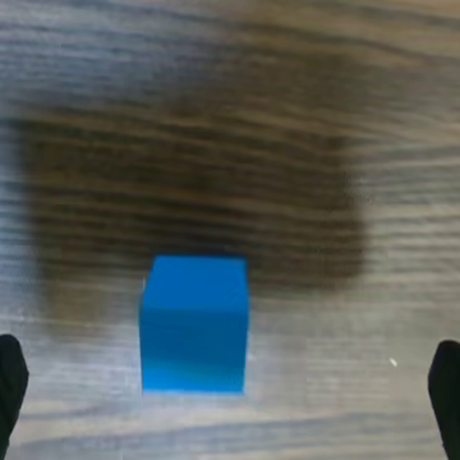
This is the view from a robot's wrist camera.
How wide is the blue cube, so I know how far to open the claw? No need to be exact. Tell me briefly. -> roughly 25 mm
What is the maximum extent of the blue cube? No need to be exact. Tell me briefly. -> About 36 mm, I think.
Estimate how far from the lens the blue cube is. No need to be exact. Tell me briefly. -> 97 mm from the camera.
